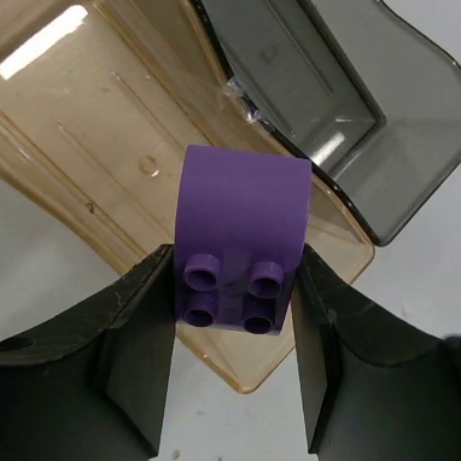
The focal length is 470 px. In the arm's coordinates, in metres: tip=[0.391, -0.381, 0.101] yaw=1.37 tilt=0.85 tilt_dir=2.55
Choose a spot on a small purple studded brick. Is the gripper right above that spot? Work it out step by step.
Small purple studded brick: pixel (238, 231)
Going straight down, the gripper lands at: (232, 252)
Gap right in the image ≈ -0.011 m
Gap up in the image ≈ 0.013 m
Image right, in the arm's axes = (cos(yaw), sin(yaw)) = (cos(1.37), sin(1.37)) = (0.199, 0.980)
Image up, in the arm's axes = (-sin(yaw), cos(yaw)) = (-0.980, 0.199)
Move = gap right × image right + gap up × image up = -0.011 × (0.199, 0.980) + 0.013 × (-0.980, 0.199) = (-0.015, -0.008) m
New position = tip + move = (0.391, -0.381) + (-0.015, -0.008) = (0.376, -0.389) m
Distance to move = √((-0.015)² + (-0.008)²) = 0.017 m
Lined up (within 0.02 m)? 0.017 < 0.02, so yes
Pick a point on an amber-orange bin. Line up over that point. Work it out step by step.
Amber-orange bin: pixel (66, 110)
Going straight down, the gripper lands at: (232, 252)
Gap right in the image ≈ -0.044 m
Gap up in the image ≈ 0.048 m
Image right, in the arm's axes = (cos(yaw), sin(yaw)) = (cos(1.37), sin(1.37)) = (0.199, 0.980)
Image up, in the arm's axes = (-sin(yaw), cos(yaw)) = (-0.980, 0.199)
Move = gap right × image right + gap up × image up = -0.044 × (0.199, 0.980) + 0.048 × (-0.980, 0.199) = (-0.056, -0.034) m
New position = tip + move = (0.391, -0.381) + (-0.056, -0.034) = (0.335, -0.415) m
Distance to move = √((-0.056)² + (-0.034)²) = 0.066 m
Lined up to begin with (within 0.02 m)? 0.066 ≥ 0.02, so no
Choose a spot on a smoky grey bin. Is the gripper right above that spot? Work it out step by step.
Smoky grey bin: pixel (344, 86)
Going straight down, the gripper lands at: (232, 252)
Gap right in the image ≈ 0.096 m
Gap up in the image ≈ 0.063 m
Image right, in the arm's axes = (cos(yaw), sin(yaw)) = (cos(1.37), sin(1.37)) = (0.199, 0.980)
Image up, in the arm's axes = (-sin(yaw), cos(yaw)) = (-0.980, 0.199)
Move = gap right × image right + gap up × image up = 0.096 × (0.199, 0.980) + 0.063 × (-0.980, 0.199) = (-0.043, 0.107) m
New position = tip + move = (0.391, -0.381) + (-0.043, 0.107) = (0.348, -0.274) m
Distance to move = √((-0.043)² + 0.107²) = 0.115 m
Lined up (within 0.02 m)? 0.115 ≥ 0.02, so no
